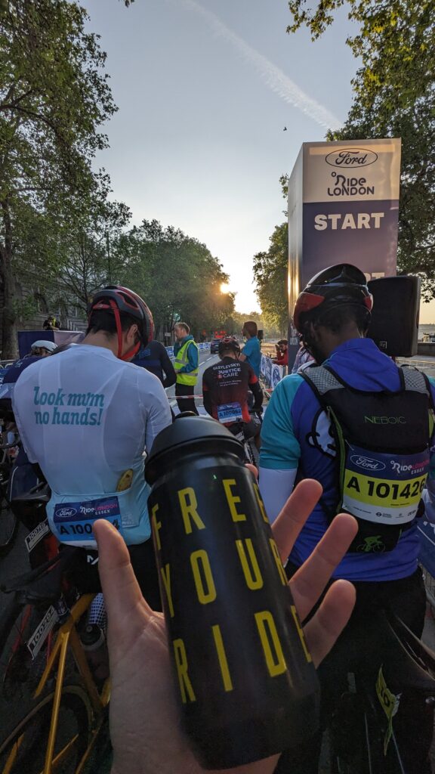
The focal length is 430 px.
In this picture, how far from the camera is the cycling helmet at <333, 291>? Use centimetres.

127.6cm.

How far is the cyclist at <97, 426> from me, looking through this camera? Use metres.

1.202m.

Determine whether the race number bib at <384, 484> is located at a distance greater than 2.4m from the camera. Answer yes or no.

No.

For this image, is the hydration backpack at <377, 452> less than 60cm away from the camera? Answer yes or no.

No.

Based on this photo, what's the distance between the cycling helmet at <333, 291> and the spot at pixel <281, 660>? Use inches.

39.6in.

